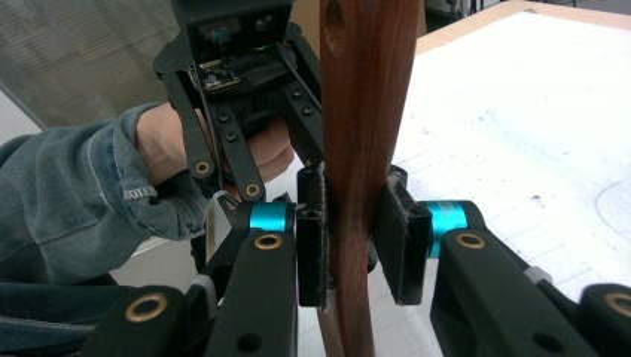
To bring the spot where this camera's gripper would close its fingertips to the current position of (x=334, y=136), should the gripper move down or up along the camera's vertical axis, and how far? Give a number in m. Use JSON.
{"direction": "up", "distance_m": 0.017}

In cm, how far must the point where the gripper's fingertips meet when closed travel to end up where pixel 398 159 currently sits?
22.1

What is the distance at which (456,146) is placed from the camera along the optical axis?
12.12 inches

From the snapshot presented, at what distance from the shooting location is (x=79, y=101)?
200.4 cm

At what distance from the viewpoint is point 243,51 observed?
0.16m

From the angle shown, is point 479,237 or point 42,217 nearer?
point 479,237

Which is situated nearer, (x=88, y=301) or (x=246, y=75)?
(x=246, y=75)

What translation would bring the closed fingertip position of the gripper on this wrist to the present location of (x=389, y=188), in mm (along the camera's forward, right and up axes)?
(-22, 12, 4)

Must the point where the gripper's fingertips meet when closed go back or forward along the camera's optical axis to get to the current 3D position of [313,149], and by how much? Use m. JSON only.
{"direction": "forward", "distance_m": 0.059}

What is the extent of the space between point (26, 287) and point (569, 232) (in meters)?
0.44

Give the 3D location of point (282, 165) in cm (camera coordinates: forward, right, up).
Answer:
(25.2, -2.6, 0.9)

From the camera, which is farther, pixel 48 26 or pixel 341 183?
pixel 48 26

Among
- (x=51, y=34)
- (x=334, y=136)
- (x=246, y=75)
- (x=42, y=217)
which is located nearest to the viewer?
(x=334, y=136)

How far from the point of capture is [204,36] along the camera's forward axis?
0.466 feet

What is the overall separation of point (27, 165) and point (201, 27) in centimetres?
26.0

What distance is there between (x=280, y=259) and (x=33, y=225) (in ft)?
1.08

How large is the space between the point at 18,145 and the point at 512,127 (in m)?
0.47

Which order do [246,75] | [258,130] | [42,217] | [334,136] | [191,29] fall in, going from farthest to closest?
[42,217], [258,130], [246,75], [191,29], [334,136]

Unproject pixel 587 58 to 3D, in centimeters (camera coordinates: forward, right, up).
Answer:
(34.5, 29.1, 12.8)

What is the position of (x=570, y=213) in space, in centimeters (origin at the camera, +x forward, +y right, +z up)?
(22.1, 17.6, -2.5)

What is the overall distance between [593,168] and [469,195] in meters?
0.09

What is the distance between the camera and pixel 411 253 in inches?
3.13

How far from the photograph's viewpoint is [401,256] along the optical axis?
0.08m

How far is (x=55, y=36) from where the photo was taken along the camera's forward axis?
1798 millimetres

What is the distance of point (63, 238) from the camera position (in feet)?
0.97

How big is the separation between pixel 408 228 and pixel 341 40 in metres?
0.04

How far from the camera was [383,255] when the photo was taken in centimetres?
9.2
